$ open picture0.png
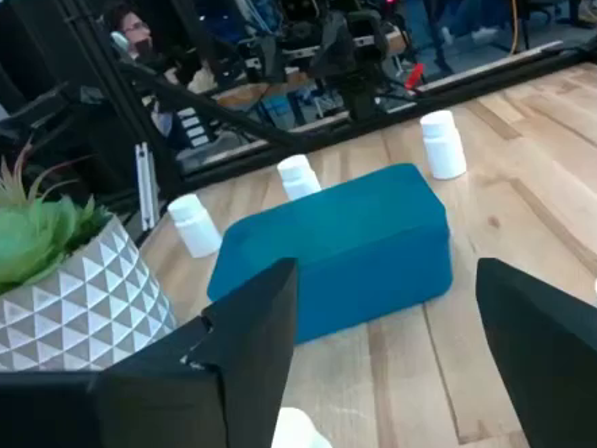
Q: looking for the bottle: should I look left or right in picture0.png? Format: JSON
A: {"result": "left"}
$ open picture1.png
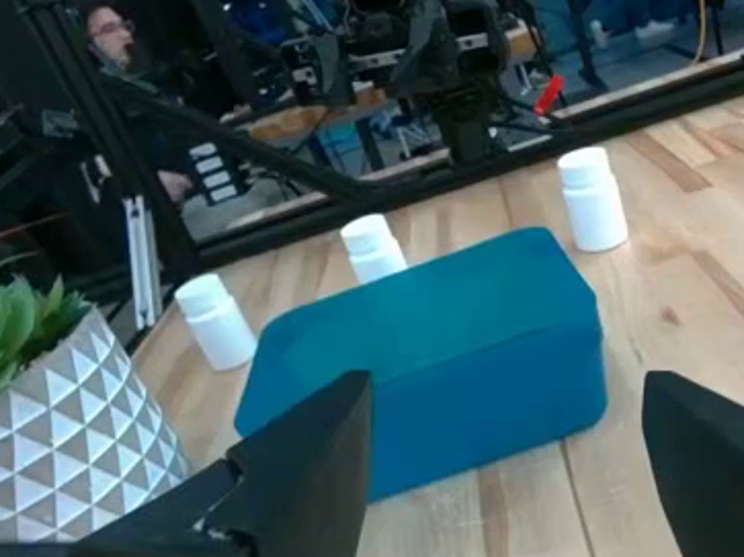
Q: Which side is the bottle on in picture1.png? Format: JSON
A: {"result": "right"}
